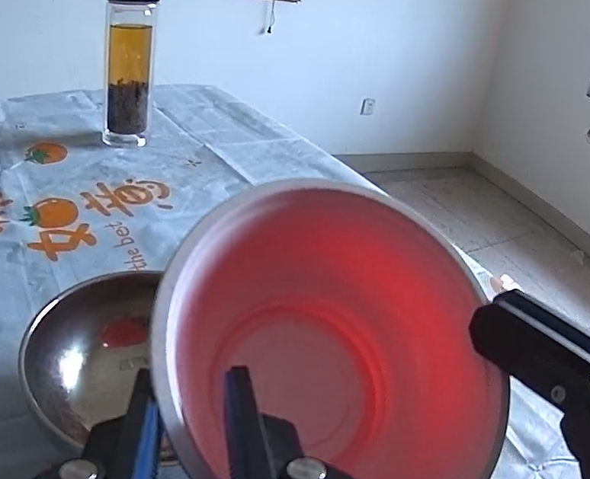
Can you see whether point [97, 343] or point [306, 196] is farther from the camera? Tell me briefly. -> Probably point [97, 343].
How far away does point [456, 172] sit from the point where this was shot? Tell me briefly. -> Maybe 338 cm.
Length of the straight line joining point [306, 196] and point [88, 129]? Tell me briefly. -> About 54 cm, straight-line.
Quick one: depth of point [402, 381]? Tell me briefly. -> 17 cm from the camera.
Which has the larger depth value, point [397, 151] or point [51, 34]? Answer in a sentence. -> Point [397, 151] is further away.
